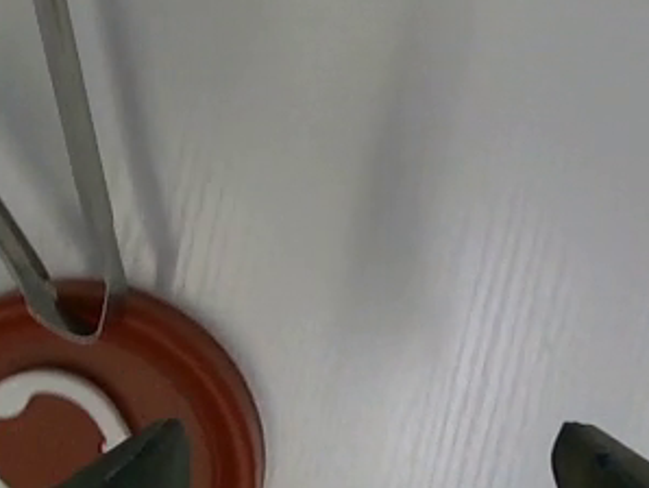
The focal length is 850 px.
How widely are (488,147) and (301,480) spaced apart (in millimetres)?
121

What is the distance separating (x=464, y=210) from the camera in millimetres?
262

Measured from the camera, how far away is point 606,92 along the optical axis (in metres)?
0.257

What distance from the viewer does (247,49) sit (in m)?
0.259

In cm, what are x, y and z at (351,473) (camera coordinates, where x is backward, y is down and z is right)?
(-27.1, 7.5, 0.9)

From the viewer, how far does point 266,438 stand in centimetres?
27.1

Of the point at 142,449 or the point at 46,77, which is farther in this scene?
the point at 46,77

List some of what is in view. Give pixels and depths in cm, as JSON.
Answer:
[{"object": "red round lid", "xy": [70, 443], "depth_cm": 25.8}]

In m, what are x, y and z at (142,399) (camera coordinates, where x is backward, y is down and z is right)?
(-0.258, 0.047, -0.055)

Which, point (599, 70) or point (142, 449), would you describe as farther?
point (599, 70)

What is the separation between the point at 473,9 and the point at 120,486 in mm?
189

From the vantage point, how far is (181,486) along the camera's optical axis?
0.147m

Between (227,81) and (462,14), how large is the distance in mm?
72

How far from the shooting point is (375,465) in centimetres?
27.0

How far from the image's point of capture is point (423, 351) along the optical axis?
266 millimetres

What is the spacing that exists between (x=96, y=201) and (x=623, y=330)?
16.9 cm

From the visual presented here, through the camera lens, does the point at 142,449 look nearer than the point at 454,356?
Yes

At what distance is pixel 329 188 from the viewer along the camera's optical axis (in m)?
0.262
